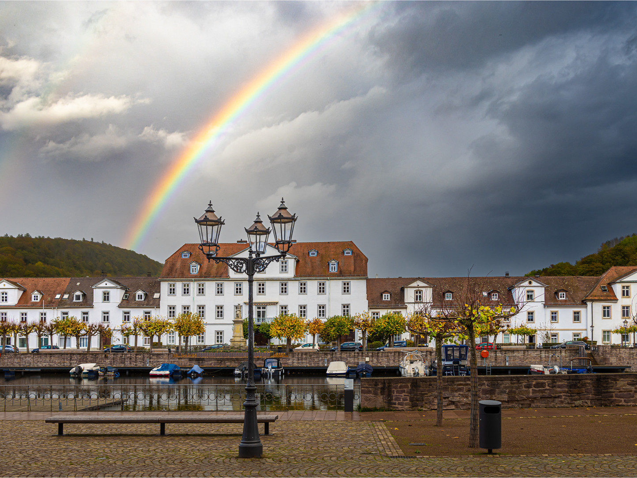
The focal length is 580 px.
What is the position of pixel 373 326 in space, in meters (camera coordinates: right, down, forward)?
(5.88, 9.49, 63.17)

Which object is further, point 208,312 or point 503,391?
point 208,312

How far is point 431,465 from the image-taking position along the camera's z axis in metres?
11.4

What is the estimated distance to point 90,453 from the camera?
43.5 ft

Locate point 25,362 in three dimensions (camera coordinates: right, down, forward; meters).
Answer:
(-30.26, 12.75, 59.76)

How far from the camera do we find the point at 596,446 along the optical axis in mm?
12987

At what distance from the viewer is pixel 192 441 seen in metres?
15.1

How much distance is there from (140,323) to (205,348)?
25.5 feet

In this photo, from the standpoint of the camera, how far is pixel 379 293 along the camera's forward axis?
73746 mm

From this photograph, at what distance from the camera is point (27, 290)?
7643cm

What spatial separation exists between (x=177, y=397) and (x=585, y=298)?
5549cm

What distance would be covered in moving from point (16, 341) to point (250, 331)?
221 ft

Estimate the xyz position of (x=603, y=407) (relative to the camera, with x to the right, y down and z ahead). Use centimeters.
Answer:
(941, 559, 1954)

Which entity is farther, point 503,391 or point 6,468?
point 503,391

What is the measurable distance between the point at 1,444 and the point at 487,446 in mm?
11696

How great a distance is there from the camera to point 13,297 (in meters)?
74.7

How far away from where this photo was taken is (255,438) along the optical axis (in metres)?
12.8

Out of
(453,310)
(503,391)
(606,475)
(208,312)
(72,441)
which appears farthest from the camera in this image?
(208,312)

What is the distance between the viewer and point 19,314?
7381cm

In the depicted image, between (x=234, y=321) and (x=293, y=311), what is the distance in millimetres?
9711

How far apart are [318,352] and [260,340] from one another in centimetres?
1492

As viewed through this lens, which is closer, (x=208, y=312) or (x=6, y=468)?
(x=6, y=468)

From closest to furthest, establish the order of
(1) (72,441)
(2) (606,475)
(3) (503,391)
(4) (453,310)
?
(2) (606,475) < (1) (72,441) < (3) (503,391) < (4) (453,310)
